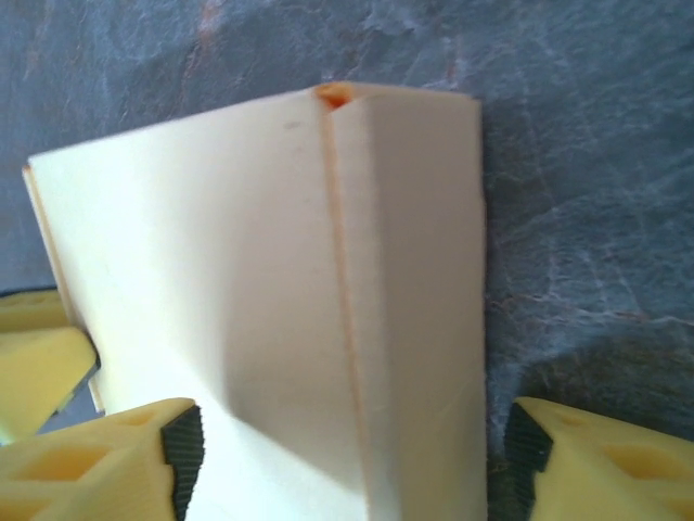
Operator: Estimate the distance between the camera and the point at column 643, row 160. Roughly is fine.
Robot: 7 cm
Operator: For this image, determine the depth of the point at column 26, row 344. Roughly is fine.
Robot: 14 cm
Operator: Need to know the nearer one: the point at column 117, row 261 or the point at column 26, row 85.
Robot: the point at column 117, row 261
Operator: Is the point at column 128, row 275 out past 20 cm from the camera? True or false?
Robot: false
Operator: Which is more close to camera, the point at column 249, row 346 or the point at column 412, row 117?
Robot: the point at column 412, row 117
